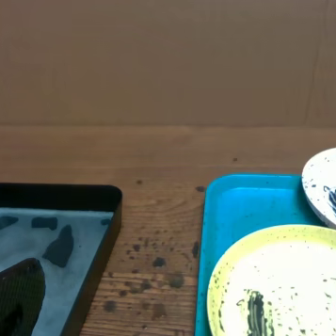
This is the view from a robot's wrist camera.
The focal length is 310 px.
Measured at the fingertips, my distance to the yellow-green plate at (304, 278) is 0.224 m.
